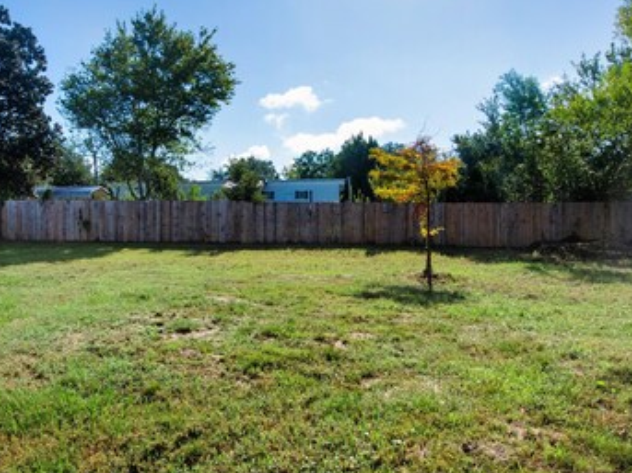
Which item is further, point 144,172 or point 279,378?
point 144,172

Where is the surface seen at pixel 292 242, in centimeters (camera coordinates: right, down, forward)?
(-94, 20, 1686)

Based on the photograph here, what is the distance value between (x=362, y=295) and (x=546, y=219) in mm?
11576

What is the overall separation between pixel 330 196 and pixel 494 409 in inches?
1245

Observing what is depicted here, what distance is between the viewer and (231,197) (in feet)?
68.9

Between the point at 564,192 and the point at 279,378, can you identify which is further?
the point at 564,192

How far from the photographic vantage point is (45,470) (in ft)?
7.56

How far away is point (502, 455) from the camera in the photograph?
272 cm

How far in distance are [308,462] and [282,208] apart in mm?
14698

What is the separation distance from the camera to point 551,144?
20.1 metres

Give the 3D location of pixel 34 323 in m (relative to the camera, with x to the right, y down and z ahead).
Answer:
(-3.05, 0.93, 4.92)

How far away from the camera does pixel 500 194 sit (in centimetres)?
2656

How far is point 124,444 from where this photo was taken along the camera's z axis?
2.58 m

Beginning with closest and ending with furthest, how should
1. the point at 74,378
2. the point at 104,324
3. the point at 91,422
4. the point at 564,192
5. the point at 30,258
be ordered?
1. the point at 91,422
2. the point at 74,378
3. the point at 104,324
4. the point at 30,258
5. the point at 564,192

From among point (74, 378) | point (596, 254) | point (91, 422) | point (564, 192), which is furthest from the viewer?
point (564, 192)

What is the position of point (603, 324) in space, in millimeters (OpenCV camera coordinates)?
(3207, 1008, 5897)

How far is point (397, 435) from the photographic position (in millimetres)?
2850

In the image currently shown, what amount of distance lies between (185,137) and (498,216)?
13452 millimetres

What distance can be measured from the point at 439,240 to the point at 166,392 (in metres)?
14.5

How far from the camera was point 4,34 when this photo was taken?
2148cm

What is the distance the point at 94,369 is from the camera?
360 centimetres

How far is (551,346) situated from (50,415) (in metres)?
4.29

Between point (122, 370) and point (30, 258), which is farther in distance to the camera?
point (30, 258)
